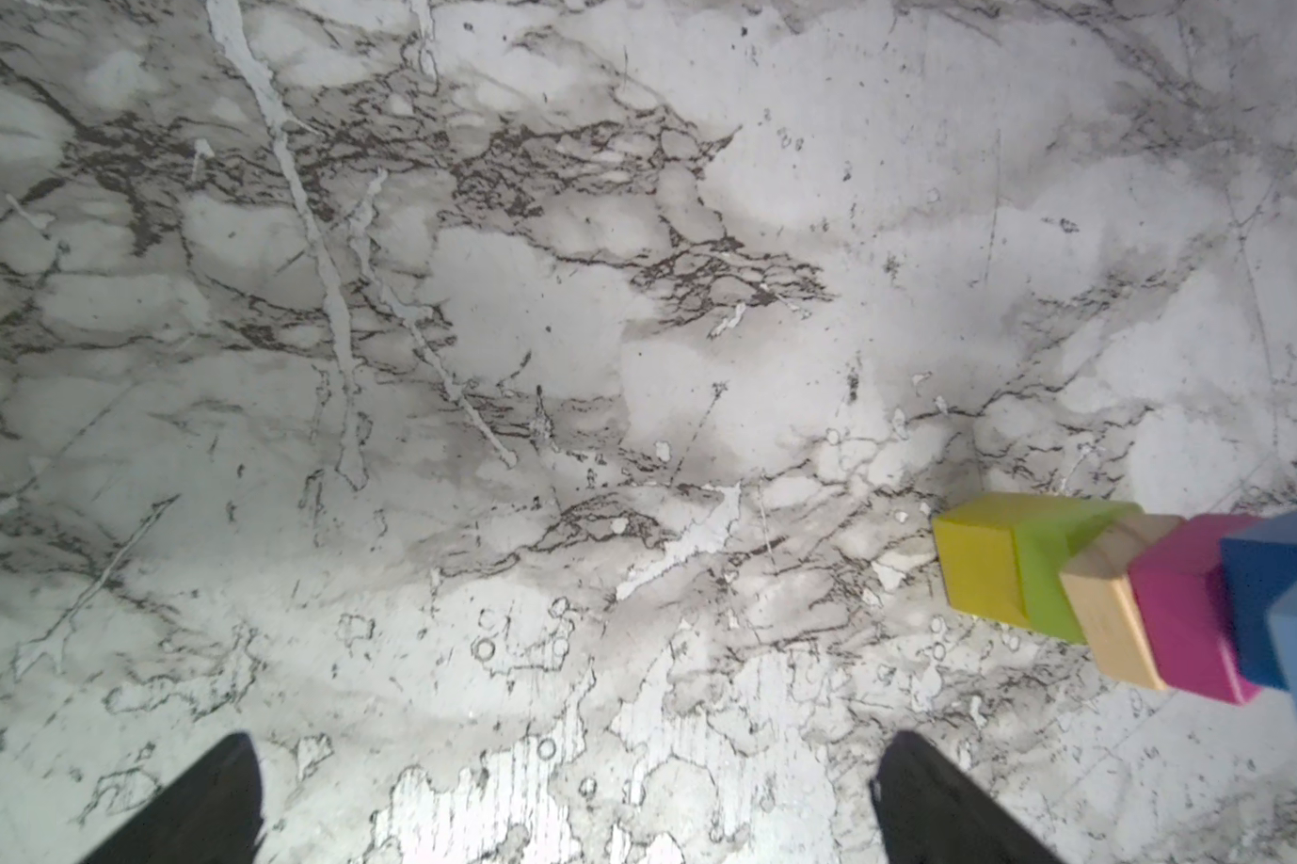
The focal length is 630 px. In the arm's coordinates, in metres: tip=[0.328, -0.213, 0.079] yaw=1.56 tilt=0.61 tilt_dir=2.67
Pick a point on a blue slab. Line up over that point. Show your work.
Blue slab: pixel (1275, 551)
Spot straight below the gripper: (471, 641)
Error right in the image ≈ 0.152 m
Error up in the image ≈ 0.027 m
Image right, in the arm's axes = (cos(yaw), sin(yaw)) = (cos(1.56), sin(1.56)) = (0.011, 1.000)
Image up, in the arm's axes = (-sin(yaw), cos(yaw)) = (-1.000, 0.011)
Move = error right * image right + error up * image up = 0.152 * (0.011, 1.000) + 0.027 * (-1.000, 0.011) = (-0.025, 0.152) m
Goal = tip + move = (0.328, -0.213) + (-0.025, 0.152) = (0.303, -0.061) m
Length of the move = sqrt((-0.025)^2 + 0.152^2) = 0.154 m
Lined up before moving (within 0.02 m)? 0.154 >= 0.02, so no
